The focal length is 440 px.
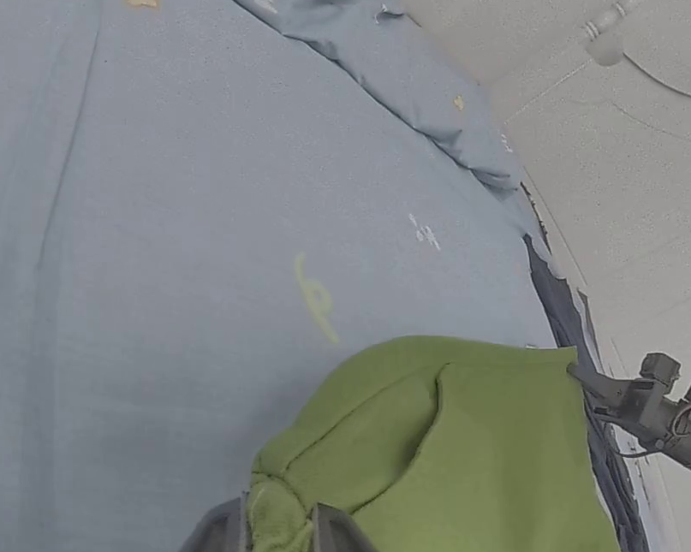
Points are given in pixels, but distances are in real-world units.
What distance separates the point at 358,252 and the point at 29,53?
220mm

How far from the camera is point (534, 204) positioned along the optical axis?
111.8cm

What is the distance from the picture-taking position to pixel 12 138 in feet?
0.436

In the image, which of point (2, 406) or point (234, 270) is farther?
point (234, 270)

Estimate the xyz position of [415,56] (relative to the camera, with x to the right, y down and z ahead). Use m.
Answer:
(0.107, -0.316, 0.604)

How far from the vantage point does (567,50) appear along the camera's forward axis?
115.4cm

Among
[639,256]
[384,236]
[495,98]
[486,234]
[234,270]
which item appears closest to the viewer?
[234,270]

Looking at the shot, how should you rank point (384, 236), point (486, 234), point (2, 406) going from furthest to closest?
point (486, 234) → point (384, 236) → point (2, 406)

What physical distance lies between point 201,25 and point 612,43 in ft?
4.039

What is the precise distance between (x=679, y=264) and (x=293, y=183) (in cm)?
96.8

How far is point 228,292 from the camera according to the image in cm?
18.6

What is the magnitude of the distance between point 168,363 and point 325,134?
0.835ft

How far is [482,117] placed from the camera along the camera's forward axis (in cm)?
74.2

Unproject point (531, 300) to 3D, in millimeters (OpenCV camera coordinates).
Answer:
(268, 35, 625)

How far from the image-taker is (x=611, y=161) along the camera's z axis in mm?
1014

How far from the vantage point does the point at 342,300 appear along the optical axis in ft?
0.825

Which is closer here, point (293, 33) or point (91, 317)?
point (91, 317)

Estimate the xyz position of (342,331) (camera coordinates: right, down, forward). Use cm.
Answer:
(-0.1, 3.0, 23.8)

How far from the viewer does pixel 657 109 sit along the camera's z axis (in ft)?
3.130

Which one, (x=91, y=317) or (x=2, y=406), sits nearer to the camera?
(x=2, y=406)

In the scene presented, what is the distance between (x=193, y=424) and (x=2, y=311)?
2.86 inches

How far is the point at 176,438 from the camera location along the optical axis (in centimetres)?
13.4

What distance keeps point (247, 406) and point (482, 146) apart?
678mm
